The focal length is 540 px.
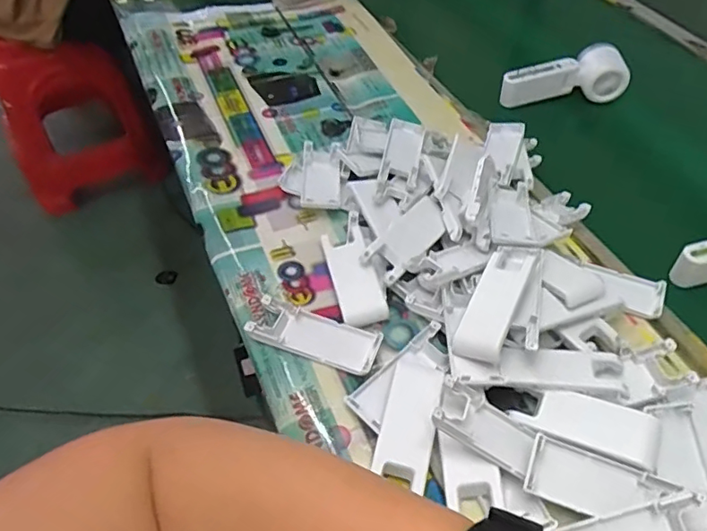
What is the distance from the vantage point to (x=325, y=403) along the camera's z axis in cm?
41.2

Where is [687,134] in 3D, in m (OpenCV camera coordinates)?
(0.456, -0.178, 0.715)

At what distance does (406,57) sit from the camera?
2.457 feet

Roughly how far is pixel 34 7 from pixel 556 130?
1.152 metres

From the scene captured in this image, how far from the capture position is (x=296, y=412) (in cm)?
41.0

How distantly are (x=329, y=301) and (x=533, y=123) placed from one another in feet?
1.469

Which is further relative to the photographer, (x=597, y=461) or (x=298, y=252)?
(x=298, y=252)

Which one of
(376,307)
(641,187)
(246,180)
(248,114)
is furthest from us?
(641,187)

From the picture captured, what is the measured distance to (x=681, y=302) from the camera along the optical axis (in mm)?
568

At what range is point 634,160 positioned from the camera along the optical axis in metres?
0.747

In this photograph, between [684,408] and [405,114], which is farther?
[405,114]

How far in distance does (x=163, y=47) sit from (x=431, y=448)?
64.0cm

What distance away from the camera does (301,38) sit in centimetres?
78.4

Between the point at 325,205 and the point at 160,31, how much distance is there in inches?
16.84

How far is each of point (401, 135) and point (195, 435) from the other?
0.422m

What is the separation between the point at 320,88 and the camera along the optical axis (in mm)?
702

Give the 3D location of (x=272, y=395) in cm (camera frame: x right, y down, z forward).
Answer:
(-6.1, 9.9, 42.0)

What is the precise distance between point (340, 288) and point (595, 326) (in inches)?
8.53

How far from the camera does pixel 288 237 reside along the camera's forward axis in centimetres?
52.9

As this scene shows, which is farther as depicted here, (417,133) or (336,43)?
(336,43)

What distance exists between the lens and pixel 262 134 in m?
0.638

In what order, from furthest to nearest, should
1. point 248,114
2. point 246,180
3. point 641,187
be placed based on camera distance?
1. point 641,187
2. point 248,114
3. point 246,180

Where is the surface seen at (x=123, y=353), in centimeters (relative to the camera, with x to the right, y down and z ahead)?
(-60.5, 23.3, 147.9)
